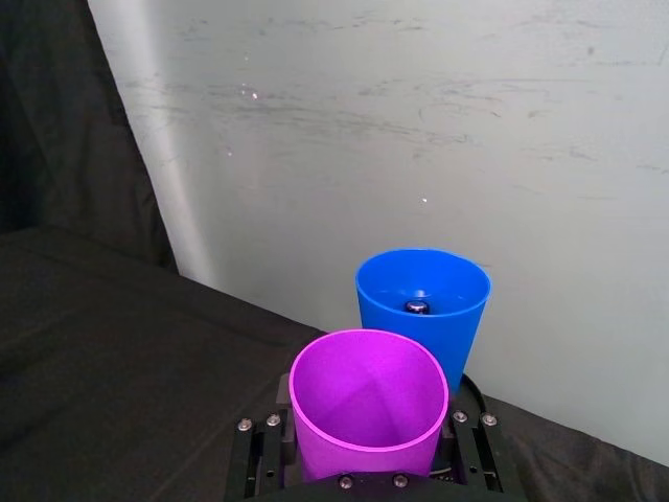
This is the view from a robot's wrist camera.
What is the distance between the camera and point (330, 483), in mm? Estimated at 105 mm.
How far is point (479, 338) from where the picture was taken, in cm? Estimated at 69.6 cm.
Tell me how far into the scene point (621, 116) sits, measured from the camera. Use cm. That's 45.6 cm.
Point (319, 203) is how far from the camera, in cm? The depth is 74.3 cm.
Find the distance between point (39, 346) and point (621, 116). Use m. The distance is about 0.681 m.
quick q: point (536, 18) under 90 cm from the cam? Yes
